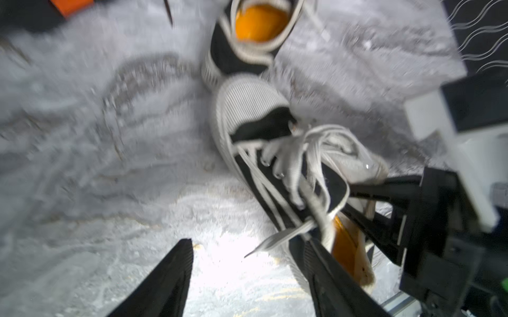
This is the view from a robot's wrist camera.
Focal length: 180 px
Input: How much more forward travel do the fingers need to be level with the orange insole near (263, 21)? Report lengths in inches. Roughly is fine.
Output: 8 inches ahead.
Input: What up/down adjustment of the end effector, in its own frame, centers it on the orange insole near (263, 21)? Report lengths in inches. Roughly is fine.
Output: Move the gripper 5 inches up.
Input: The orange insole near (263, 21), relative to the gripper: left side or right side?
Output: Looks like right.
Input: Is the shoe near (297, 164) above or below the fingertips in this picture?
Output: The shoe near (297, 164) appears above the fingertips in the picture.
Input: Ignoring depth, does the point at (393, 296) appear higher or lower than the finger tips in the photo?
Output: The point at (393, 296) is lower in the photo.
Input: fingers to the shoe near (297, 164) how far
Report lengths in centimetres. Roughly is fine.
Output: 7 centimetres in a straight line.
